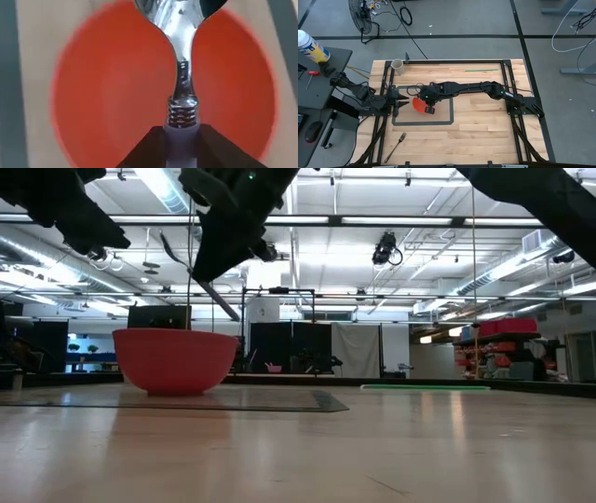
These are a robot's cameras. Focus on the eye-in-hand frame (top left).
### Tell me the distance from the viewpoint to the spot at pixel 260,121. I need it in cm.
approximately 19.4 cm

### Is the spot at pixel 74,42 located more distant from the camera compared to the bowl near 106,96? Write 1 for yes and 0 for no.
0

### How much distance separates the camera from the spot at pixel 206,138? I need it in cm.
approximately 9.1 cm

### What's the distance from my viewpoint to the spot at pixel 82,45? I need it in cm.
approximately 19.7 cm

### Find the depth of the spot at pixel 128,131. I need it in cm.
approximately 23.6 cm

### Compute the depth of the spot at pixel 190,7 in camera coordinates. I need it in cm.
approximately 10.3 cm

### Between the spot at pixel 199,162 and the spot at pixel 82,45, what's the distance? I need it in cm.
approximately 13.4 cm

